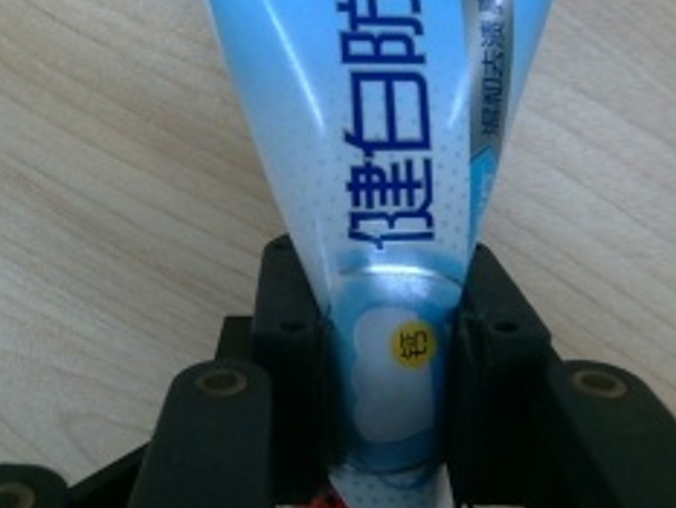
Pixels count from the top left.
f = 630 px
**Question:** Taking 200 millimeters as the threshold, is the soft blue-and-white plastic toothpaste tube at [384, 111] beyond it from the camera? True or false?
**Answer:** false

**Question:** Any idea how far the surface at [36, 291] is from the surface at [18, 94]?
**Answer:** 42 millimeters

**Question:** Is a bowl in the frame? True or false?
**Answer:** false

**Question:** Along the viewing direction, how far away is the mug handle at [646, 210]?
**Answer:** no mug handle in this image

